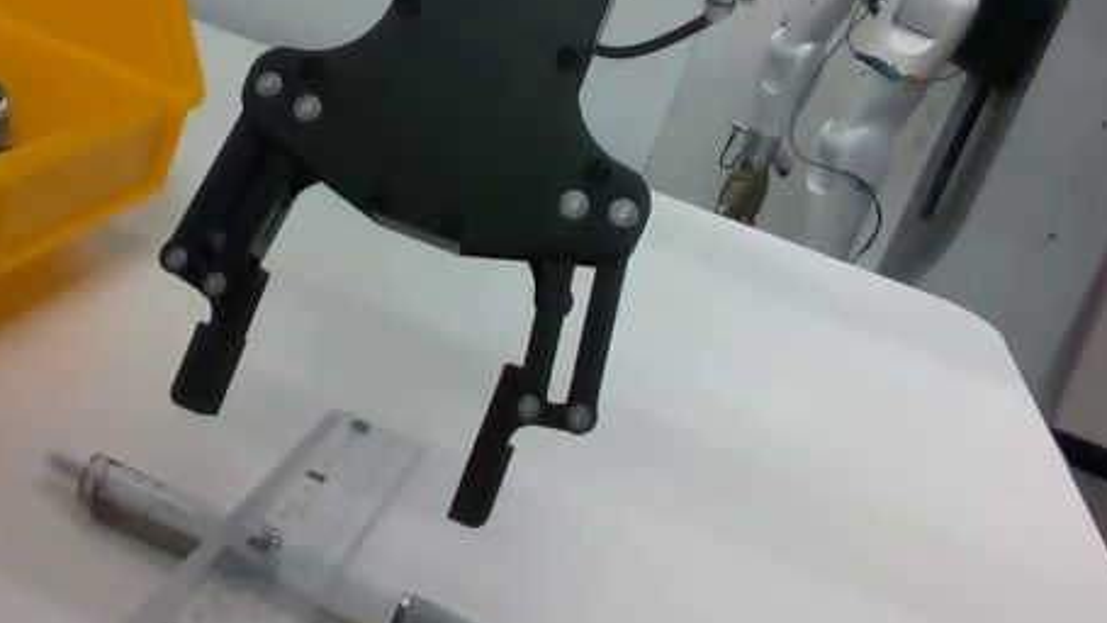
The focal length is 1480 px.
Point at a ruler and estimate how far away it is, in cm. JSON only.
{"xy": [244, 597], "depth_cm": 34.9}
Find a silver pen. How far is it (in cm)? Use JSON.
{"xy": [125, 500], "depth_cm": 36.1}
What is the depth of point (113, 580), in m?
0.343
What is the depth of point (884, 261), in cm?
210.0
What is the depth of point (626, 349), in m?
0.577
